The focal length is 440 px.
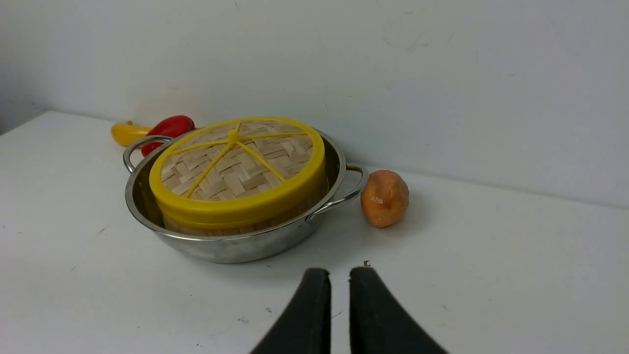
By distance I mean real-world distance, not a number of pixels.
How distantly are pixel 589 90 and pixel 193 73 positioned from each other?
1.885 feet

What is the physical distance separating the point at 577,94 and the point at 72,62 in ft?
2.76

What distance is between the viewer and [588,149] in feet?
1.83

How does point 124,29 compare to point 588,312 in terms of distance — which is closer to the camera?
point 588,312

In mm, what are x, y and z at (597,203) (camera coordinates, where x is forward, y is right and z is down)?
(593, 362, 24)

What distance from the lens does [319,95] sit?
2.197ft

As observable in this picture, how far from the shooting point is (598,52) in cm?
49.7

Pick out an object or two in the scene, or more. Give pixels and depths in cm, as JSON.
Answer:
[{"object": "steel pot", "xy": [221, 246], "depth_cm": 48.4}, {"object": "red pepper", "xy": [170, 129], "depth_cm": 68.7}, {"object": "yellow fruit", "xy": [125, 134], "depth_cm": 76.3}]

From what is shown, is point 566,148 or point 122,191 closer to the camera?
point 566,148

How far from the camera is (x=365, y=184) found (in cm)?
52.5

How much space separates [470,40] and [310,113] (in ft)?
0.84

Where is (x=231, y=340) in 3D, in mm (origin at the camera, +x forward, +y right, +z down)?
(448, -92, 156)

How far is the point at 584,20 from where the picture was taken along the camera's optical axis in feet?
1.59

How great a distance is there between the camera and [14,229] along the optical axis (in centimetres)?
60.1

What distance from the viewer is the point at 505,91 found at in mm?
560

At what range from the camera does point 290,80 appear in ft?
2.21

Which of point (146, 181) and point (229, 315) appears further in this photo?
point (146, 181)

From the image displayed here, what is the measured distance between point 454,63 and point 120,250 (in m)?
0.48
